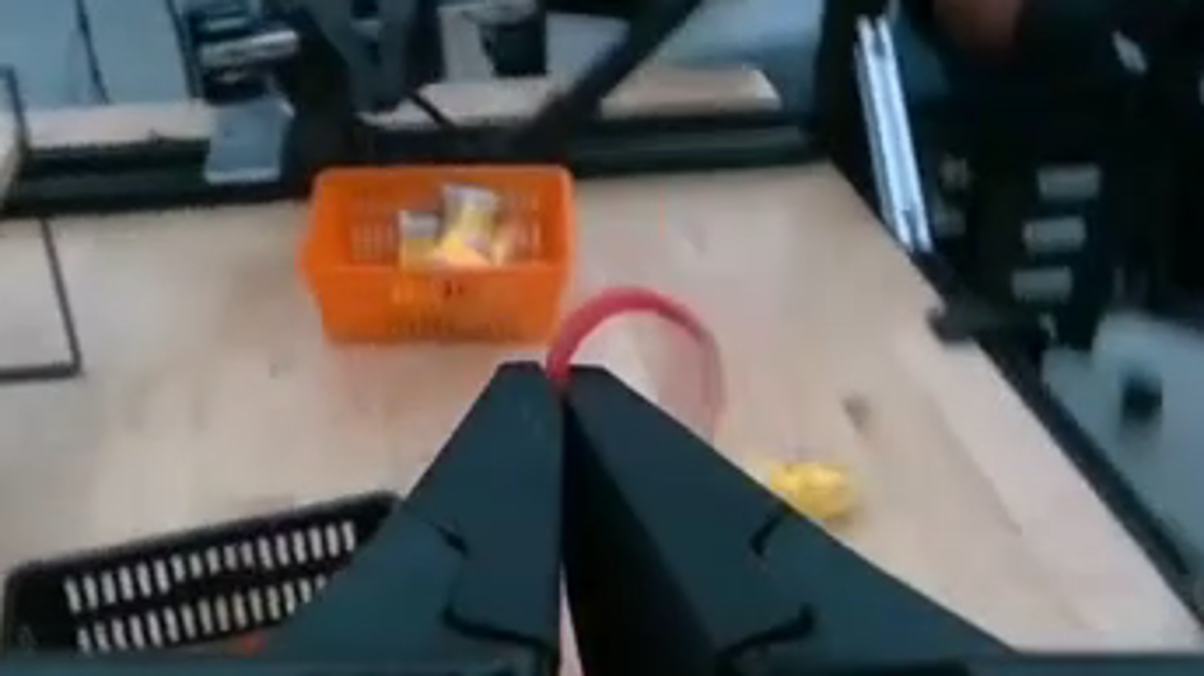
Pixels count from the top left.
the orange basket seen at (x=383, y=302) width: 6.0 inches
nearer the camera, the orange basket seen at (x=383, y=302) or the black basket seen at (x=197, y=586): the black basket
